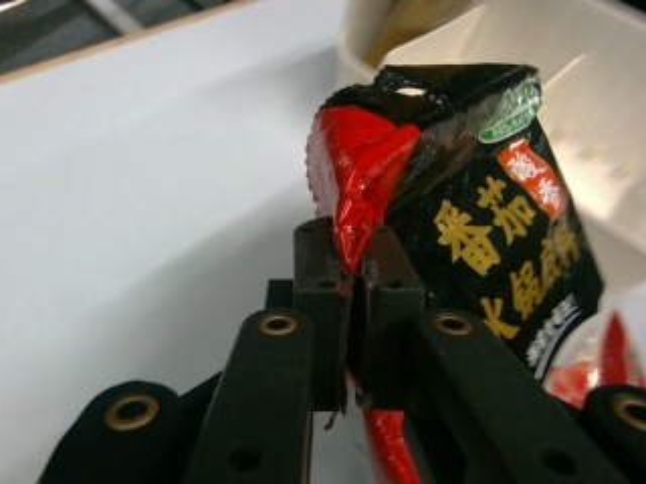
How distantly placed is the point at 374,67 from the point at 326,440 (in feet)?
0.697

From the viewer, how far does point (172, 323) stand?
196mm

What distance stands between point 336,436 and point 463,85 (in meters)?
0.141

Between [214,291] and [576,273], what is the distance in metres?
0.152

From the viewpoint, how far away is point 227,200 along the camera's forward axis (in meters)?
0.245

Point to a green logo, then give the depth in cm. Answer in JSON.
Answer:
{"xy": [509, 105], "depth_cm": 14.7}

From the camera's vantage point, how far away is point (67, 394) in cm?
16.9

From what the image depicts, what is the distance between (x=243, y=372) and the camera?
61 millimetres

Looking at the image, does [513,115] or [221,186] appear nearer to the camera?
[513,115]

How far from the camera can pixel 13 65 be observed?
1.224 meters

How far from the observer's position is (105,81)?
0.933ft

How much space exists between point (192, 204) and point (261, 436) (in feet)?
0.667

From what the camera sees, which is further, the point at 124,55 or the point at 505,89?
the point at 124,55

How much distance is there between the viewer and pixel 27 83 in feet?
0.881

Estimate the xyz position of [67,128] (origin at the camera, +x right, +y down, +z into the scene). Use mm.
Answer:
(-153, -68, 254)

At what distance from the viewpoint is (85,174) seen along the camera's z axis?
23.6cm

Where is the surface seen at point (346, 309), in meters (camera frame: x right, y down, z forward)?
(0.004, 0.012, 0.080)

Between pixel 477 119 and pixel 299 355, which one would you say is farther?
pixel 477 119
